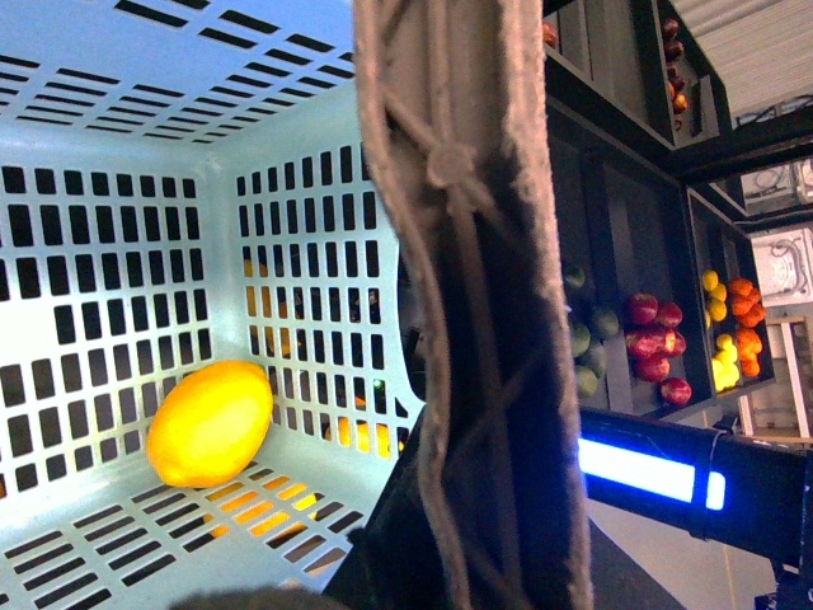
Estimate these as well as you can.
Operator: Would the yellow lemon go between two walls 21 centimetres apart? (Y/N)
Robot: Y
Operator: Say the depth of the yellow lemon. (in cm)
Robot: 29.7
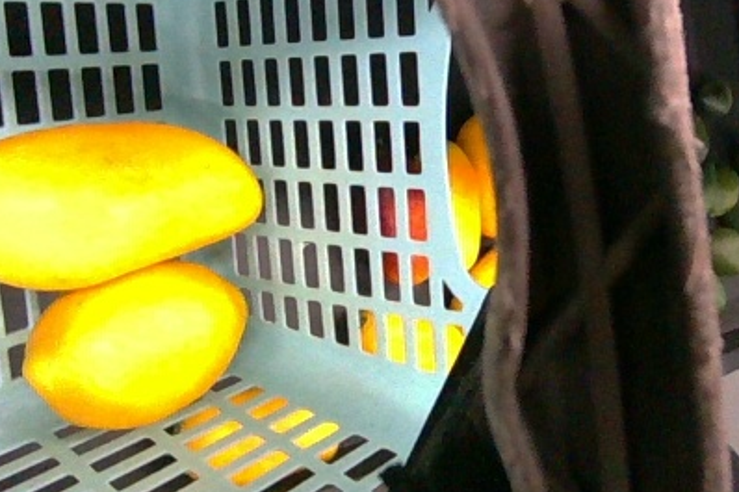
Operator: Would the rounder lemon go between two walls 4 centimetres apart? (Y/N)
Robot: N
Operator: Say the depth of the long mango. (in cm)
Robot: 26.1
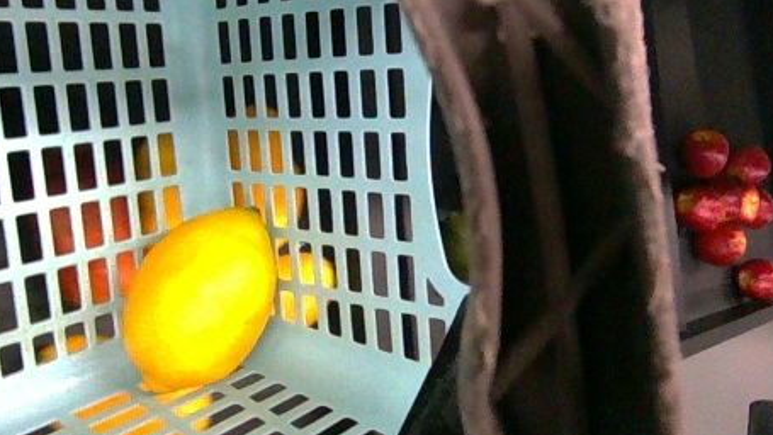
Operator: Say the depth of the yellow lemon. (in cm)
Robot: 30.2
